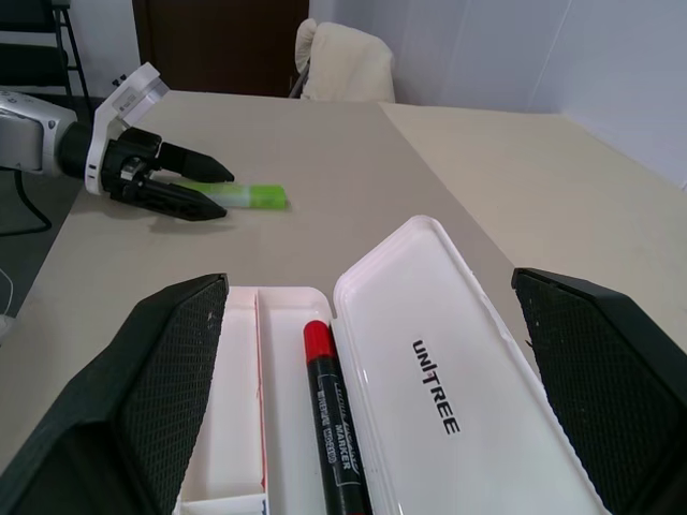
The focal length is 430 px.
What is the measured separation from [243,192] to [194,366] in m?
0.344

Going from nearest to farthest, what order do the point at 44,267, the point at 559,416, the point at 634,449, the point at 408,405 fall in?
the point at 634,449 < the point at 559,416 < the point at 408,405 < the point at 44,267

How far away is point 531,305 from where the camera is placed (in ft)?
0.310

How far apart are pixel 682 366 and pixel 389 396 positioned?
0.177 meters

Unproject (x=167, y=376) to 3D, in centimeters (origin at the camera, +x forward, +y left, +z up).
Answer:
(6.8, 2.7, -2.0)

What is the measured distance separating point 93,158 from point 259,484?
288 mm

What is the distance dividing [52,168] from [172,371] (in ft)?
1.229

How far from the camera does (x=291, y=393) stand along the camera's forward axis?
0.858 feet

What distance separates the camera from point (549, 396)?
87 millimetres

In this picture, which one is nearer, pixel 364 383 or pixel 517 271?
pixel 517 271

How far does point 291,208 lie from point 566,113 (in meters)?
0.719

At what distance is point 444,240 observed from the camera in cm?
25.6

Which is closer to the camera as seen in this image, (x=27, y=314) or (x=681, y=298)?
(x=27, y=314)

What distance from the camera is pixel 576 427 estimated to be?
0.077 metres

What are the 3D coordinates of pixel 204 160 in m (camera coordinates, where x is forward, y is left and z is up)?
(0.420, 0.132, 0.095)

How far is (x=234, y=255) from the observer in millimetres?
357

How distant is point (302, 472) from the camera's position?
0.735ft

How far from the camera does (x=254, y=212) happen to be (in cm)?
41.0

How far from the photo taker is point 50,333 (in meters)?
0.272

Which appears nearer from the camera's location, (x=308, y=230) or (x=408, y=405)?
(x=408, y=405)

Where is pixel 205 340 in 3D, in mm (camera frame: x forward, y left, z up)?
(86, 27, -17)

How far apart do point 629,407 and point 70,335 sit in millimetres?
303

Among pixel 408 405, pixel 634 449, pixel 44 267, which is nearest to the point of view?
pixel 634 449
